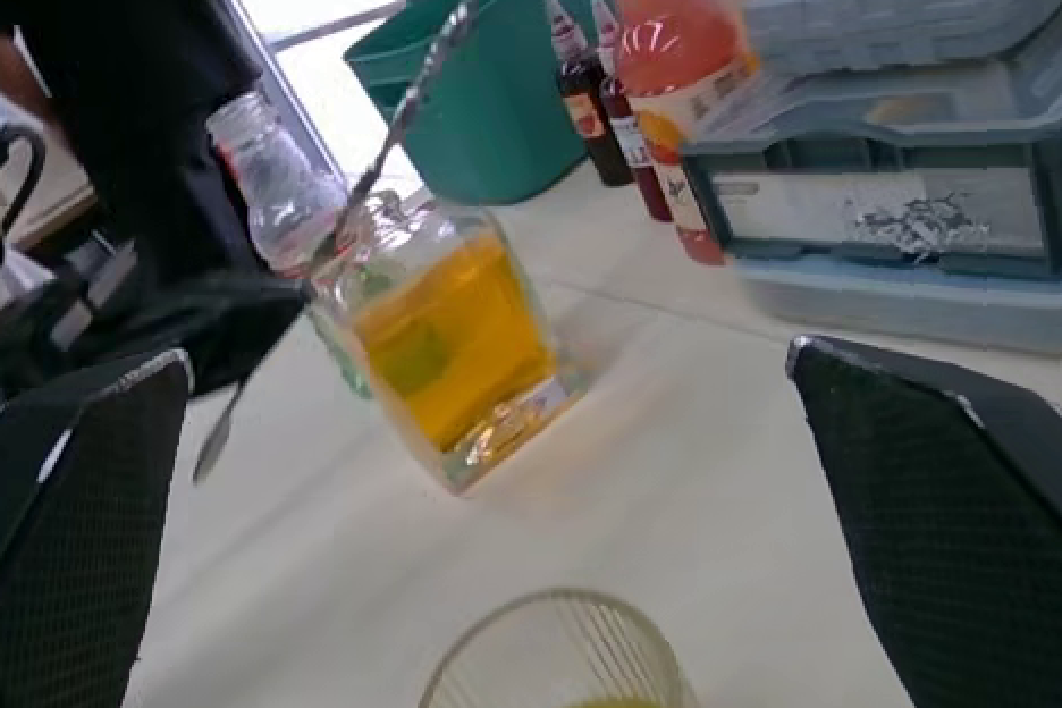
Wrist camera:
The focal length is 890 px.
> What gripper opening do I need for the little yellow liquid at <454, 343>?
roughly 76 millimeters
